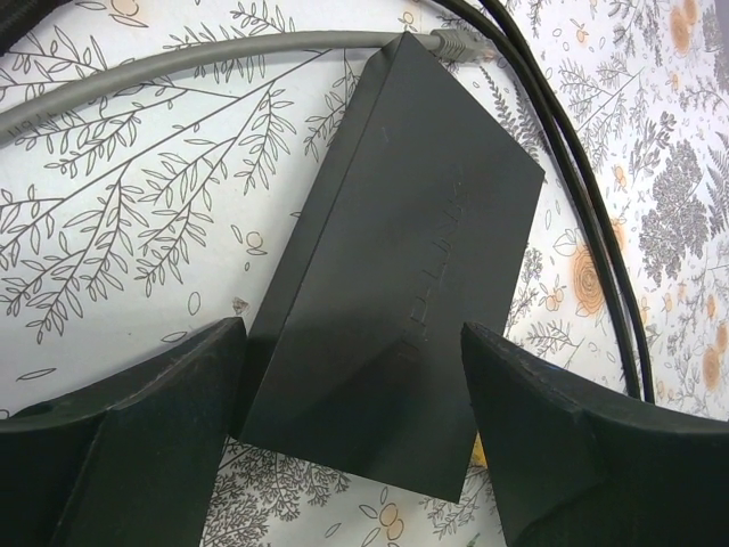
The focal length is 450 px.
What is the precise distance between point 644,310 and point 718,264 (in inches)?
6.52

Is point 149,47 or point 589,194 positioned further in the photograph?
point 589,194

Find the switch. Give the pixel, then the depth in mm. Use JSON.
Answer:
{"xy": [399, 274], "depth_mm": 161}

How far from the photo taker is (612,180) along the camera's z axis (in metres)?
0.31

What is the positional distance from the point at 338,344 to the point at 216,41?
0.11 m

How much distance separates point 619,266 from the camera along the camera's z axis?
30.0 centimetres

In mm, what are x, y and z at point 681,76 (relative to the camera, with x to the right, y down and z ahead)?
(289, -178, 391)

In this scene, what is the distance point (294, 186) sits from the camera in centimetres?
16.8

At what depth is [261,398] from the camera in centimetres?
13.0

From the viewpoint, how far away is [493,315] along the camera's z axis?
0.19m

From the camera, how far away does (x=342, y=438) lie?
145 mm

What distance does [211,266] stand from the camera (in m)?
0.15

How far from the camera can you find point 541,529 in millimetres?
86

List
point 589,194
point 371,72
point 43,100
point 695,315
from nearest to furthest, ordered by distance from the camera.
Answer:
point 43,100 < point 371,72 < point 589,194 < point 695,315

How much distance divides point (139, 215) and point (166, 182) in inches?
0.55

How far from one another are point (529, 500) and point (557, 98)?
258 millimetres

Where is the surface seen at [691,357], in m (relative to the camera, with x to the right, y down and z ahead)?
(0.287, 0.068, 0.377)

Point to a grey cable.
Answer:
(171,63)

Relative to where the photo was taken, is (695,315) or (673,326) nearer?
(673,326)
